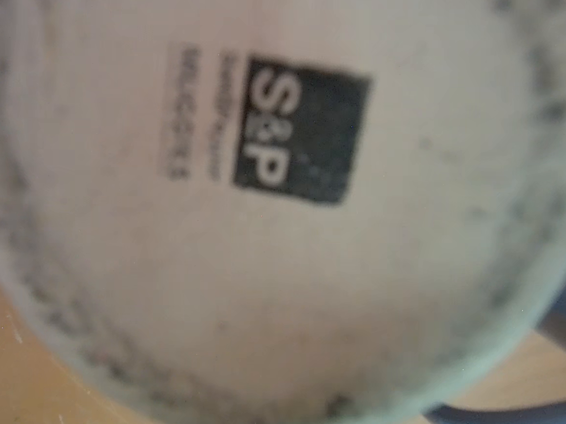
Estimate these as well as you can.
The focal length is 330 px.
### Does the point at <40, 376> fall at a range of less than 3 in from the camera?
no

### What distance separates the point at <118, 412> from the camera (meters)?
0.13 m, roughly.

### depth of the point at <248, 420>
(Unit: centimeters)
Looks like 4 cm.

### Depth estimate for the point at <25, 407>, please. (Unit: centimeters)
13 cm, roughly.

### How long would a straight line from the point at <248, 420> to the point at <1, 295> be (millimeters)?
137 mm or so.

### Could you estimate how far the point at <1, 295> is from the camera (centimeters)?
Its depth is about 12 cm.

